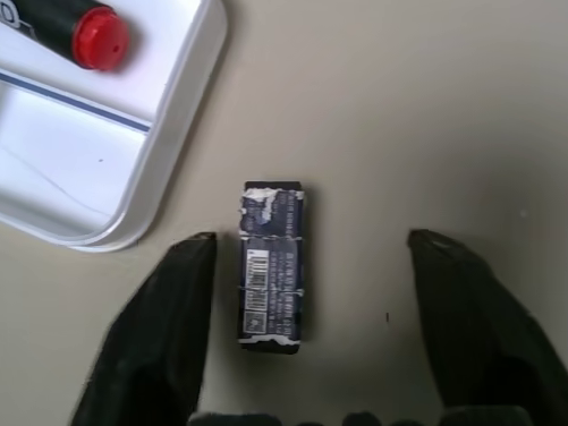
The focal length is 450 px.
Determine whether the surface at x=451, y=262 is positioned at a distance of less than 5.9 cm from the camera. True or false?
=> false
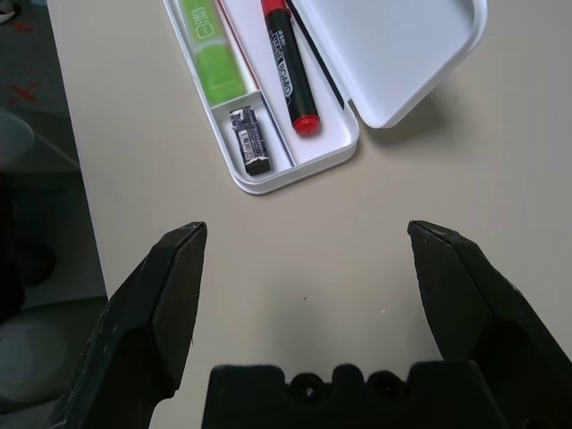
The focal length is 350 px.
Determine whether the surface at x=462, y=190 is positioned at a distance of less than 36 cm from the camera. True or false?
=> true
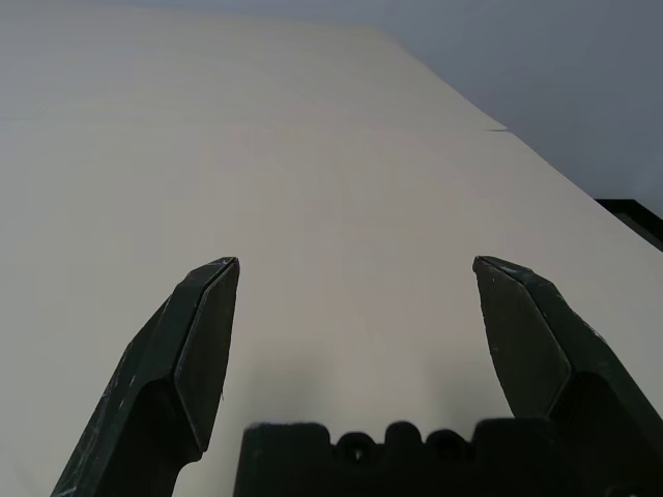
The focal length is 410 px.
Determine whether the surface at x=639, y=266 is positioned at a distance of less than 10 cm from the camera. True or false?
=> false
